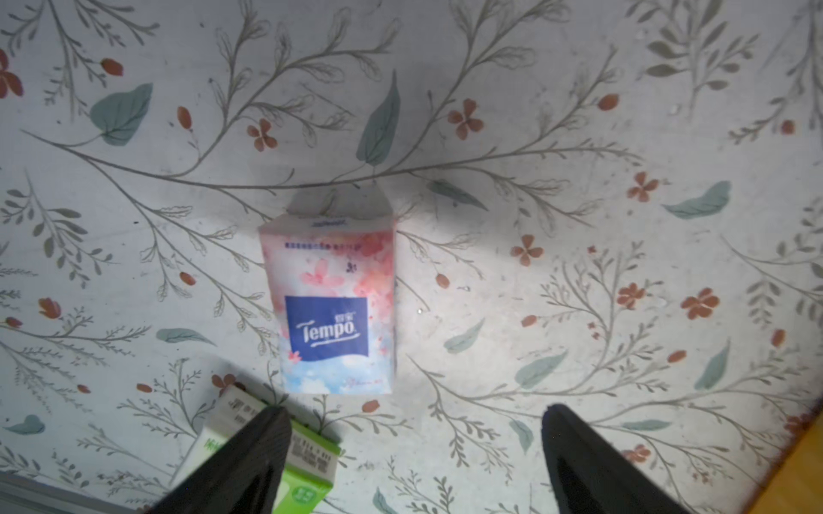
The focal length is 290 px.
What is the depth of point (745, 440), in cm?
17.0
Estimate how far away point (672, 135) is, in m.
0.120
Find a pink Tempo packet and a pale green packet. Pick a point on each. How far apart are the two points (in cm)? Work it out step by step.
Pink Tempo packet: pixel (327, 258), depth ≈ 10.8 cm
Pale green packet: pixel (307, 480), depth ≈ 15.1 cm
Gap across the image ≈ 11.2 cm
Depth gap = 15.1 - 10.8 = 4.3 cm
Distance = √(gap across the image² + depth gap²) = √(11.2² + 4.3²) = 12.0 cm
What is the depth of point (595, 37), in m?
0.110
